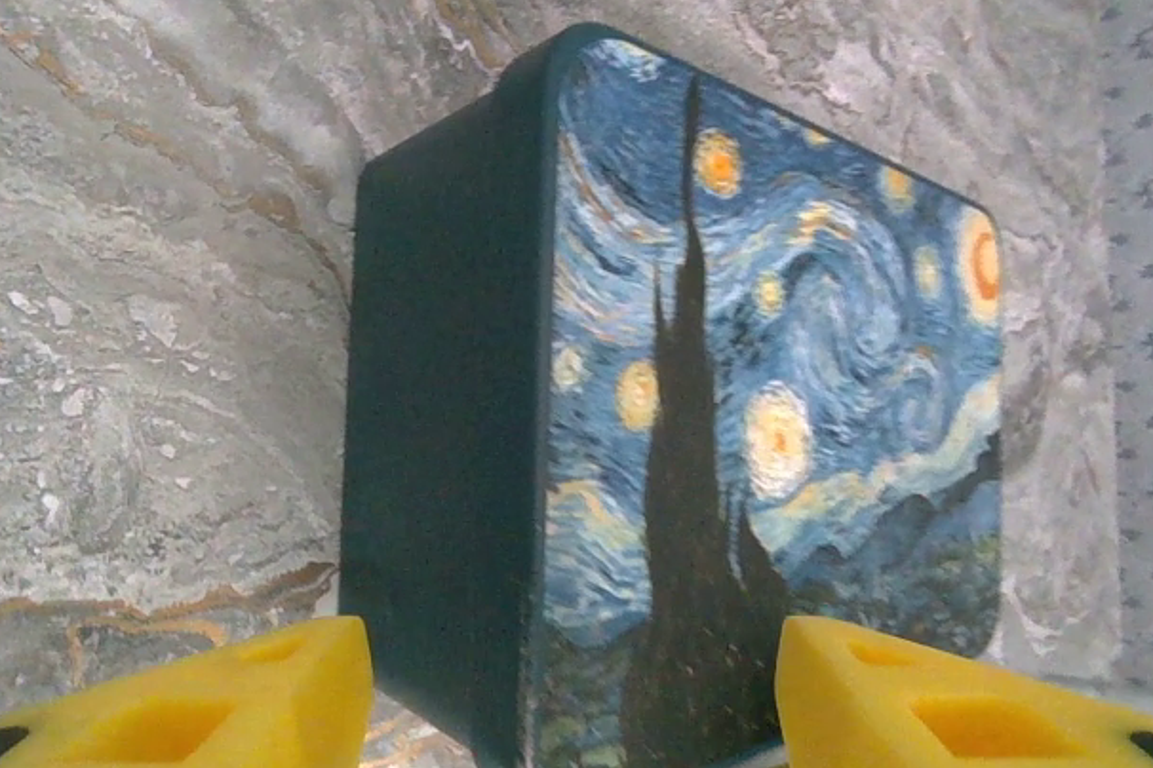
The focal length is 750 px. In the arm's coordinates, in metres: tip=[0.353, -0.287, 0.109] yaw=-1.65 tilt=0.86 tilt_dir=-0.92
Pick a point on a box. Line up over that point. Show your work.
Box: pixel (678, 339)
Going straight down, the gripper lands at: (482, 628)
Offset right in the image: about 0.036 m
Offset up in the image: about 0.045 m
Image right, in the arm's axes = (cos(yaw), sin(yaw)) = (cos(-1.65), sin(-1.65)) = (-0.079, -0.997)
Image up, in the arm's axes = (-sin(yaw), cos(yaw)) = (0.997, -0.079)
Move = offset right * image right + offset up * image up = 0.036 * (-0.079, -0.997) + 0.045 * (0.997, -0.079) = (0.042, -0.039) m
Goal = tip + move = (0.353, -0.287) + (0.042, -0.039) = (0.395, -0.326) m
Distance to move = sqrt(0.042^2 + (-0.039)^2) = 0.057 m
Lined up to begin with (within 0.02 m)? 0.057 >= 0.02, so no
